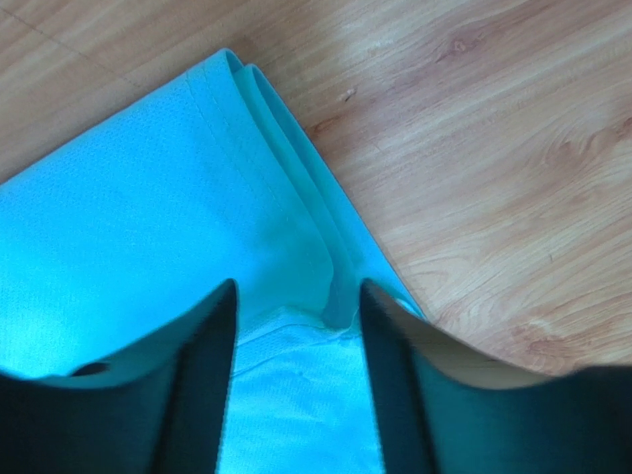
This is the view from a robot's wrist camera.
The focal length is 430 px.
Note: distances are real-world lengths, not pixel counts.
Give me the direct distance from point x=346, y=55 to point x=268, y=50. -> 2.6 centimeters
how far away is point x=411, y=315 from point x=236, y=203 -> 7.3 centimeters
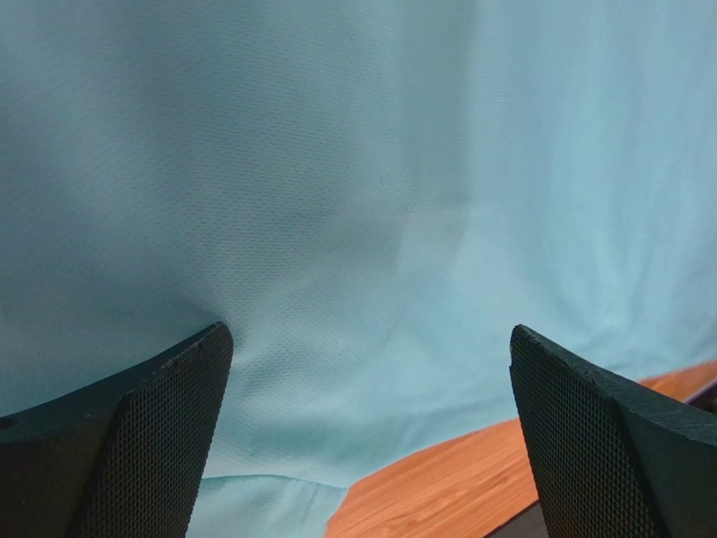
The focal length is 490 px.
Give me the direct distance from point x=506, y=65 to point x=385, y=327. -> 10.4 centimeters
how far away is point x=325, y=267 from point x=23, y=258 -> 8.3 centimeters
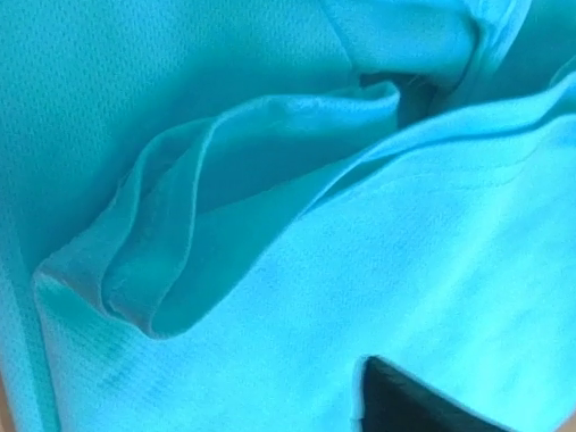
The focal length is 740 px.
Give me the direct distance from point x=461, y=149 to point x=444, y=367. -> 8.5 centimeters
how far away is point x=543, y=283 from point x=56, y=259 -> 17.8 centimeters
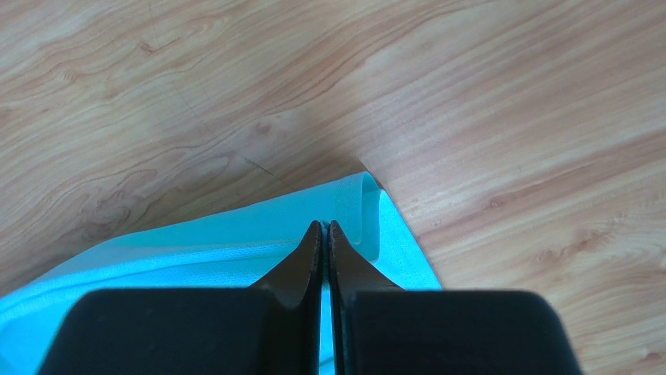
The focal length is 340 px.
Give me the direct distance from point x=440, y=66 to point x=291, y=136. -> 9.9 centimeters
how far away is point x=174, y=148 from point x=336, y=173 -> 10.8 centimeters
